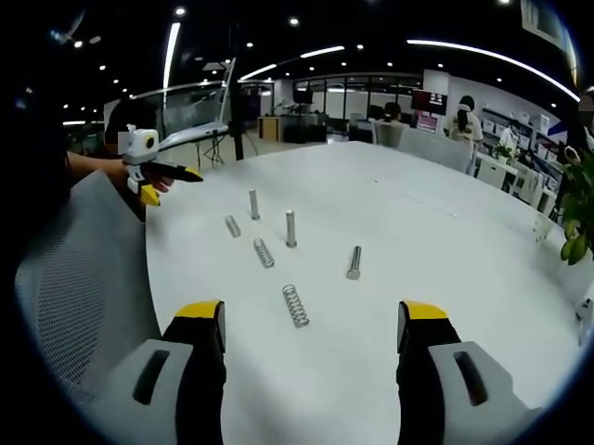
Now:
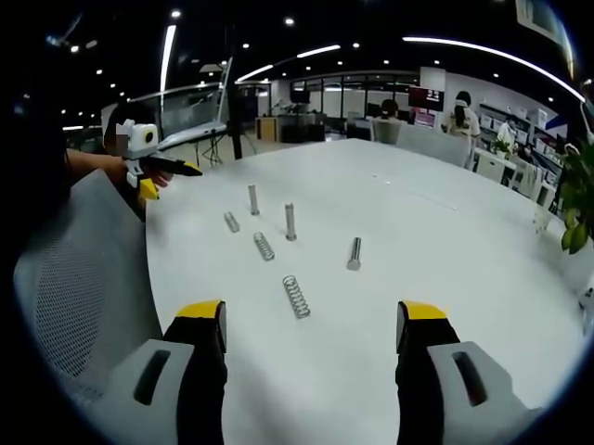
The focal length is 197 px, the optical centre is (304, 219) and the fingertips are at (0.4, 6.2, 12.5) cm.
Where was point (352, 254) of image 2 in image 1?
[352, 264]
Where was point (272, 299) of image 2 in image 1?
[271, 306]
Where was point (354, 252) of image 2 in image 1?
[353, 262]
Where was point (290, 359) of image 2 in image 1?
[288, 366]
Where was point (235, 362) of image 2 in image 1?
[234, 364]
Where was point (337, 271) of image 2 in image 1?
[336, 280]
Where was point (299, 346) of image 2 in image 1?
[298, 354]
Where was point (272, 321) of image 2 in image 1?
[271, 329]
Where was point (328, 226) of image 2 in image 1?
[328, 233]
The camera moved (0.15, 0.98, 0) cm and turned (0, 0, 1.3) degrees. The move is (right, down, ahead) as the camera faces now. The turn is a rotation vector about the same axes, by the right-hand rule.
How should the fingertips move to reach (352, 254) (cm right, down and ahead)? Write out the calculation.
Match in image 1: (352, 264)
Lens distortion: small
With the camera's turn undone = (352, 264) rotated by (0, 0, -1.3) degrees = (353, 263)
Disparity in y = 263 - 254 = 9 px, too small to triangulate
Depth by eye: about 25.5 cm
Right of the camera: about 6.4 cm
Down from the camera: about 4.7 cm
Offset = (right, down, depth) - fingertips = (6.4, 4.7, 25.5) - (0.4, 6.2, 12.5) = (6.0, -1.5, 13.0) cm
Between the fingers? no
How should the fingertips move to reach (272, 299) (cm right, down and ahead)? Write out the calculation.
Match in image 1: (271, 306)
Lens distortion: small
With the camera's turn undone = (271, 306) rotated by (0, 0, -1.3) degrees = (273, 307)
Disparity in y = 307 - 299 = 8 px, too small to triangulate
Depth by eye: about 20.6 cm
Right of the camera: about -3.6 cm
Down from the camera: about 9.0 cm
Offset = (right, down, depth) - fingertips = (-3.6, 9.0, 20.6) - (0.4, 6.2, 12.5) = (-4.0, 2.8, 8.1) cm
Between the fingers? no
